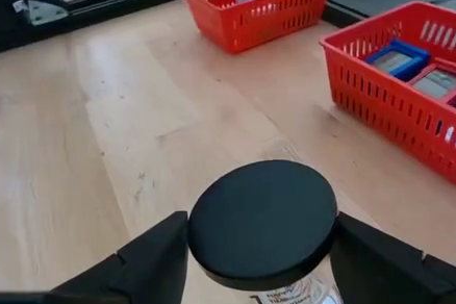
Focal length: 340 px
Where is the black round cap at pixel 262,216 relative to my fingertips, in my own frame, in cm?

0.1 centimetres right / 0.5 centimetres up / 0.4 centimetres back

